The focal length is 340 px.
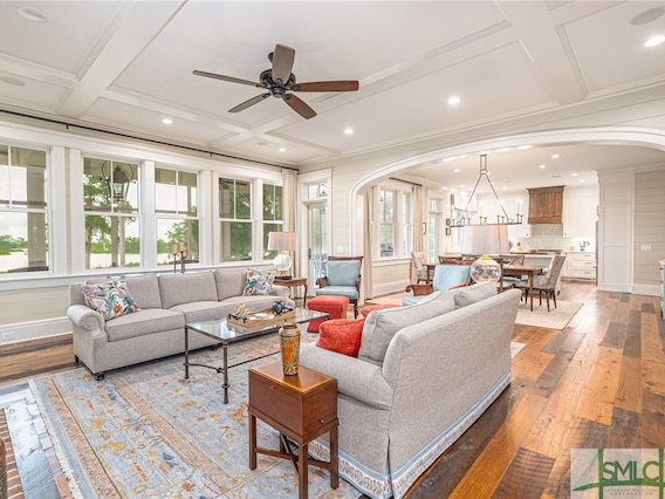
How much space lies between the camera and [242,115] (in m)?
4.63

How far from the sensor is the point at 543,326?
5.16m

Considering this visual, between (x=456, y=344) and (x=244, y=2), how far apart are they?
2725mm

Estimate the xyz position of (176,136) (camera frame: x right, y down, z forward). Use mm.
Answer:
(-2567, -1850, 5500)

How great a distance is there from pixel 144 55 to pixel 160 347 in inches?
113

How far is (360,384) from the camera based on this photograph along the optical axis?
5.67ft

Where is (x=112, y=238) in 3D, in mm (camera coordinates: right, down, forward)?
(-3378, -171, 5112)

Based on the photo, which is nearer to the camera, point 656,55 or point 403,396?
point 403,396

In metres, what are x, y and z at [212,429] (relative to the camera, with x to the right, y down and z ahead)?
(-0.83, 1.24, 2.32)

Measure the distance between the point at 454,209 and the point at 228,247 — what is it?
7.72 meters

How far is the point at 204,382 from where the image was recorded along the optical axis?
121 inches

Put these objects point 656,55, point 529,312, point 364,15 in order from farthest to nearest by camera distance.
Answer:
point 529,312 > point 656,55 > point 364,15

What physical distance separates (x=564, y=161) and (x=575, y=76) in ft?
15.2

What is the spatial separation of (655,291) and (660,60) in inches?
259

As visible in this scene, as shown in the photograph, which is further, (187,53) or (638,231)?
(638,231)

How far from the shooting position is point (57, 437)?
7.13ft

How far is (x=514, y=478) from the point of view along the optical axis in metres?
1.93

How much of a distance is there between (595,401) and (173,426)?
128 inches

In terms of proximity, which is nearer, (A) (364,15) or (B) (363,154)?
(A) (364,15)

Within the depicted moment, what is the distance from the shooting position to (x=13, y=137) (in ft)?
13.5

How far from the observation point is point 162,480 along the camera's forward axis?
1824mm

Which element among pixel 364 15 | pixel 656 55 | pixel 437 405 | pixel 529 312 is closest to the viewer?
pixel 437 405

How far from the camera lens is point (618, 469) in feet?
6.67
